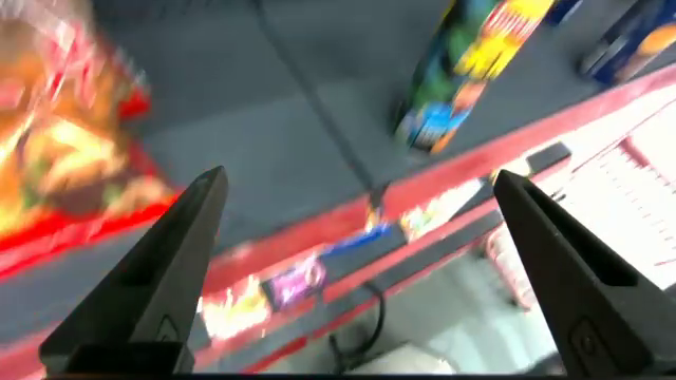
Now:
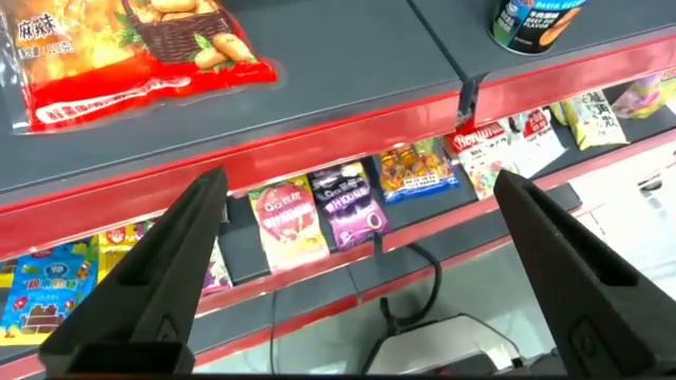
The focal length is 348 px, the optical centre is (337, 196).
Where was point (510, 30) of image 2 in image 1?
[407, 139]
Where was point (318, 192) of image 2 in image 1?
hidden
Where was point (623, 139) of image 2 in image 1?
[528, 173]
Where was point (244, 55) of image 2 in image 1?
[158, 195]
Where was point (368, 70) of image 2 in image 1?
[282, 189]
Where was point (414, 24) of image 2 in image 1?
[324, 134]
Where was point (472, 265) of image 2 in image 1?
[414, 288]
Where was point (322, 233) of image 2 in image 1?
[262, 295]
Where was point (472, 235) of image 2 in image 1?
[411, 263]
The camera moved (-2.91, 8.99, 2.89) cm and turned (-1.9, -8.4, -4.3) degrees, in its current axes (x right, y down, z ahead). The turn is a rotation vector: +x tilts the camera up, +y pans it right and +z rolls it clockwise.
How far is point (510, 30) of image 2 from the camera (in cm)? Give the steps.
Match in image 1: (407, 139)
Lens distortion: small
Without the rotation = (407, 139) rotated by (1.9, 8.4, 4.3) degrees = (467, 132)
Shift in y = 132 - 30 = 102 px
Pixels from centre = 132 - 196 = -64 px
Depth = (focal length * move down - pixels from centre * move ahead) / shift = (348 * 8.99 - (-64) * 2.89) / 102 = (3128.52 - (-184.96)) / 102 = 3313.48 / 102 = 32.5 cm
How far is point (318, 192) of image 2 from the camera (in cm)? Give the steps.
Match in image 1: hidden, so can't triangulate
Estimated depth: about 69.3 cm
